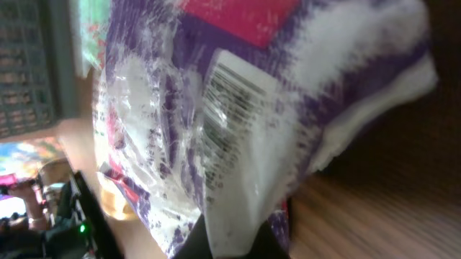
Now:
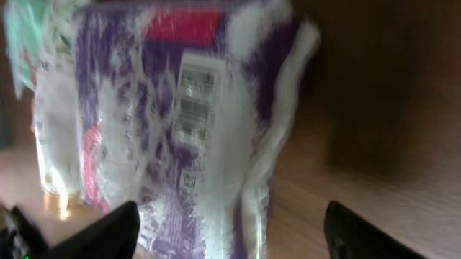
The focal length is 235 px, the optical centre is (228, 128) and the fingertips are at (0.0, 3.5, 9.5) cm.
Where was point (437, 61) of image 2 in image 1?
out of view
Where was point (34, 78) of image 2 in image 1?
[102, 56]
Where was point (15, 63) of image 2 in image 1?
[84, 37]
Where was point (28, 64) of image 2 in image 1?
[97, 38]
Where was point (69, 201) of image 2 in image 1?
[125, 205]
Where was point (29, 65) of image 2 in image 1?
[98, 40]
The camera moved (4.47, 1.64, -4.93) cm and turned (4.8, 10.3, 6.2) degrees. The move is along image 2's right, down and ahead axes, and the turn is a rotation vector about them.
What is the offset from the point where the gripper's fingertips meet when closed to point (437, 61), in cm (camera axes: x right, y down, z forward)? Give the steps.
In image 1: out of view, so can't triangulate
Depth ≈ 8.5 cm
Right of the camera = (x - centre x) × depth / focal length = (437 - 228) × 8.5 / 235 = 7.6 cm
Down from the camera = (y - centre y) × depth / focal length = (61 - 128) × 8.5 / 235 = -2.4 cm
Offset = (right, down, depth) - fingertips = (7.6, -2.4, 8.5) - (0.0, 3.5, 9.5) = (7.6, -5.9, -1.0) cm
Between the fingers? no
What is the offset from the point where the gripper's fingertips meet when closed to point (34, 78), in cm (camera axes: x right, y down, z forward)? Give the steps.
In image 1: (102, 56)
Lens distortion: small
Without the rotation = (102, 56) rotated by (-4.8, -10.3, -6.2) degrees = (38, 87)
Shift in y = 87 - 78 = 9 px, too small to triangulate
Depth ≈ 21.7 cm
Right of the camera ≈ -18.2 cm
Down from the camera ≈ -4.7 cm
Offset = (right, down, depth) - fingertips = (-18.2, -4.7, 21.7) - (0.0, 3.5, 9.5) = (-18.2, -8.2, 12.2) cm
Between the fingers? no
